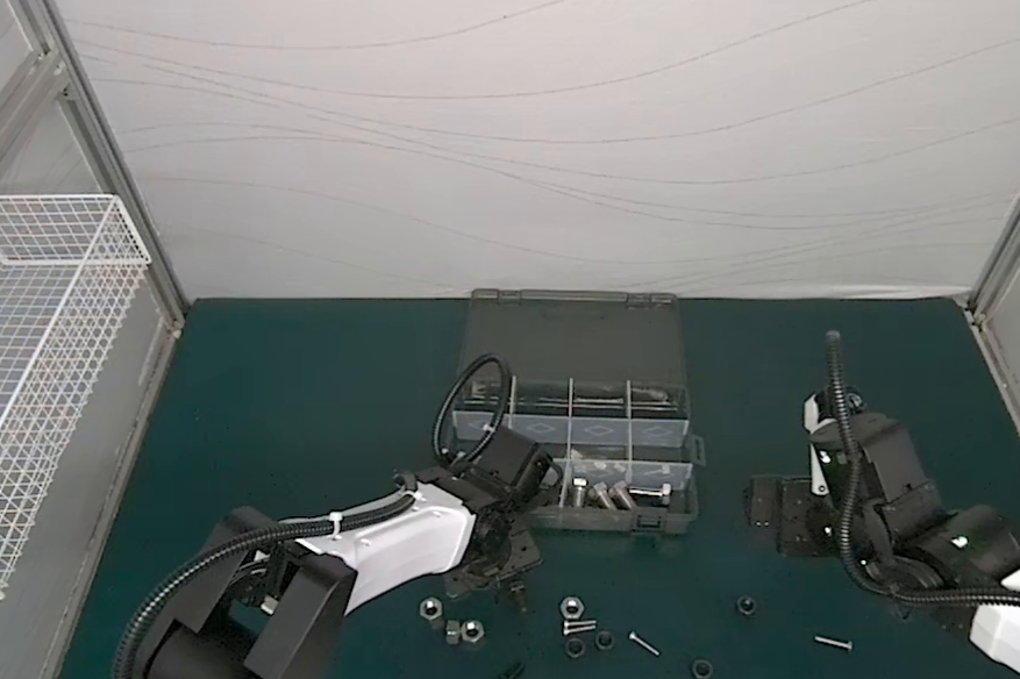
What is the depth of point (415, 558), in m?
0.621
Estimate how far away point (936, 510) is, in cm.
62.0
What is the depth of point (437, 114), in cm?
104.6
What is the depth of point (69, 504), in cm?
105.4
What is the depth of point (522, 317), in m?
1.247
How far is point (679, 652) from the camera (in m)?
0.912
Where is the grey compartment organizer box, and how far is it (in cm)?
(605, 379), 109.9 cm
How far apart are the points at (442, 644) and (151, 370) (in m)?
0.630
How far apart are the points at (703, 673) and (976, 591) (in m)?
0.407
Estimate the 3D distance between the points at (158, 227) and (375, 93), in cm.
39.0
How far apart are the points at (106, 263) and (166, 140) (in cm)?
37.3
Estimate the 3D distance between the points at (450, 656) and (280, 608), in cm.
40.8
